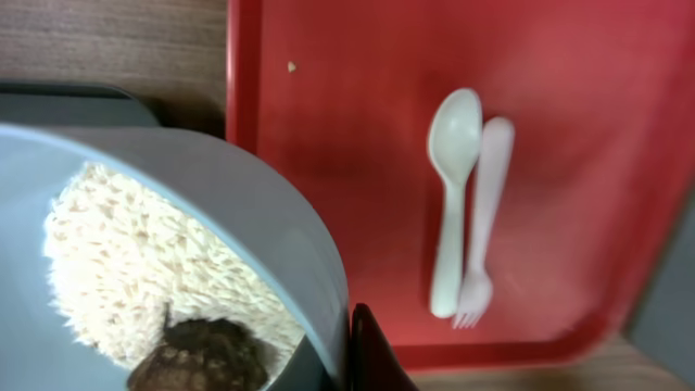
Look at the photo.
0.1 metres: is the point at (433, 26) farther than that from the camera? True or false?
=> true
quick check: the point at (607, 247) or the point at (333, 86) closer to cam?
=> The point at (333, 86), it seems.
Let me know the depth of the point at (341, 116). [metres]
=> About 0.198 metres.
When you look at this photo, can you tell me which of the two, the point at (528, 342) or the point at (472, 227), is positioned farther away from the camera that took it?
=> It's the point at (528, 342).
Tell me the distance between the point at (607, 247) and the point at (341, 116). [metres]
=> Looks like 0.230 metres.
